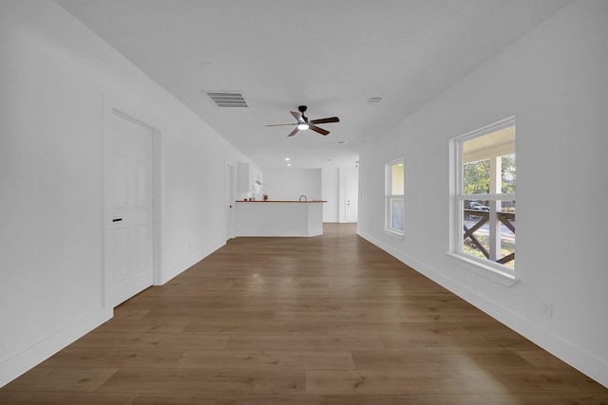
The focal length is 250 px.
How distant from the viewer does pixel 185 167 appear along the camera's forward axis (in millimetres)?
3896

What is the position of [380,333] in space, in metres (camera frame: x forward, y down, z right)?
(2.14, 1.11, 0.65)

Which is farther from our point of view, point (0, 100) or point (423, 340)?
point (423, 340)

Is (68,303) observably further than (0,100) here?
Yes

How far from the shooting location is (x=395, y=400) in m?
1.43

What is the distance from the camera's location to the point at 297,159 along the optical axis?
8961mm

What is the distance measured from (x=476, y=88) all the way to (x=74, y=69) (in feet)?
12.2

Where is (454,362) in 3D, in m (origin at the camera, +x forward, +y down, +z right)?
(1.76, 1.12, 1.05)

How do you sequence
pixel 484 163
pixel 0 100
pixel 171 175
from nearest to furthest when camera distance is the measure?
pixel 0 100, pixel 484 163, pixel 171 175

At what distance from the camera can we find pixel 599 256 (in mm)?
1598

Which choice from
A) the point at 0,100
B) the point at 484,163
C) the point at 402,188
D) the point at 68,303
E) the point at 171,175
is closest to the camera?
the point at 0,100

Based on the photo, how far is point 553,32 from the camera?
1879 millimetres

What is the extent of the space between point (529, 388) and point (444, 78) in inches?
114

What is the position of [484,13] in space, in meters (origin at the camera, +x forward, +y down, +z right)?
(1.88, -1.41, 1.34)

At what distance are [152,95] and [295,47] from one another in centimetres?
187

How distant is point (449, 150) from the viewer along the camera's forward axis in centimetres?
314

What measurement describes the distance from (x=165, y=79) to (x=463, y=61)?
3.23 meters

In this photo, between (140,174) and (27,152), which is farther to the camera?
(140,174)

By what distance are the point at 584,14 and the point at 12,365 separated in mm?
4322

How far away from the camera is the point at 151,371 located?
1.66 m

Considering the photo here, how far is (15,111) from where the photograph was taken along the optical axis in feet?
5.20

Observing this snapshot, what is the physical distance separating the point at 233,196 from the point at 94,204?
15.9 ft

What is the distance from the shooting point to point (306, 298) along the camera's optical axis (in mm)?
2895
